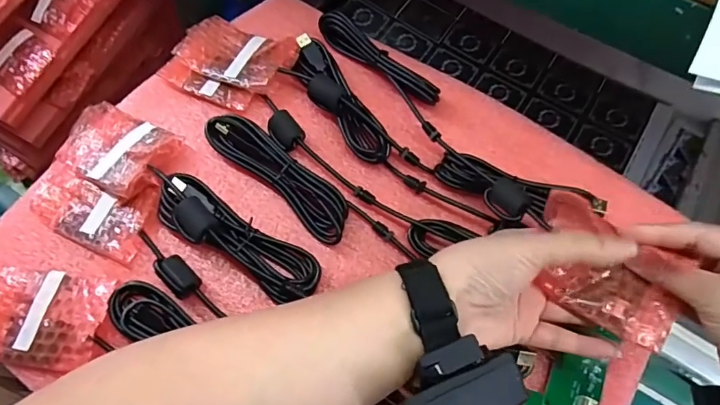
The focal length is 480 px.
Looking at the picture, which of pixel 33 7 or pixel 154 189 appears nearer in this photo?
pixel 154 189

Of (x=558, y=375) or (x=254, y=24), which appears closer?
(x=558, y=375)

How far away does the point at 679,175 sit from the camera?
2.447 feet

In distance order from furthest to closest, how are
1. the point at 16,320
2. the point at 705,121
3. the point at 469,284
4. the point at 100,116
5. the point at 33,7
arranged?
the point at 705,121, the point at 33,7, the point at 100,116, the point at 16,320, the point at 469,284

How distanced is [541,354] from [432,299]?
0.15m

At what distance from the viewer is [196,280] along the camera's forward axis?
0.36 metres

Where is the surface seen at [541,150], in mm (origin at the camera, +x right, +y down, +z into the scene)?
(173, -49, 455)

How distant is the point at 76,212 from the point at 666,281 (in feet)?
1.43

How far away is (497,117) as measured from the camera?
47.2 cm

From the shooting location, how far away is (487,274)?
28.5 cm

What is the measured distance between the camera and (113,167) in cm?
38.6

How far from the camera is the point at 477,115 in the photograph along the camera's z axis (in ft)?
1.54

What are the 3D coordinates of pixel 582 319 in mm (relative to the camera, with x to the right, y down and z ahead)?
(150, 79, 322)

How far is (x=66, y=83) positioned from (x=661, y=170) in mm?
873

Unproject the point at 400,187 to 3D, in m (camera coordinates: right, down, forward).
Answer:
(0.035, -0.013, 0.423)

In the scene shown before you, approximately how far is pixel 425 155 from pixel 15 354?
360 millimetres

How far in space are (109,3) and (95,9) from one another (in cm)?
2.0

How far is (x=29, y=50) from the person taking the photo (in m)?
0.56

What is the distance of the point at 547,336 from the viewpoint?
317 mm

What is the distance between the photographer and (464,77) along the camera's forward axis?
833 mm

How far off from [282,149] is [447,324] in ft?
0.70

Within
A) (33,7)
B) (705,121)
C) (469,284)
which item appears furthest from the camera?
(705,121)

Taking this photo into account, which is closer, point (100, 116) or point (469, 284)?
point (469, 284)
